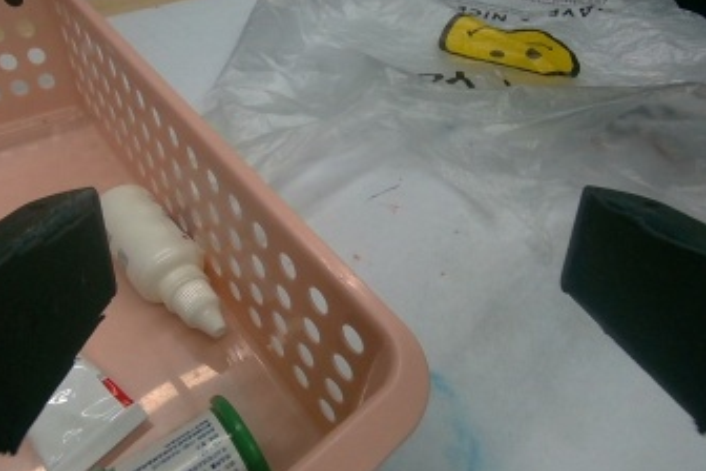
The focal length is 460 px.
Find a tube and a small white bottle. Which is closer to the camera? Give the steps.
Tube: pixel (80, 411), depth ≈ 16.1 cm
Small white bottle: pixel (160, 257), depth ≈ 18.3 cm
Compare the depths: 16.1 < 18.3
Answer: tube
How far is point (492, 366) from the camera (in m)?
0.199
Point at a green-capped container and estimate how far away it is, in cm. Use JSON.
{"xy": [194, 446], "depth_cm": 13.2}
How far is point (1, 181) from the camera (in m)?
0.242
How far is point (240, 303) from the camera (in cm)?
18.5
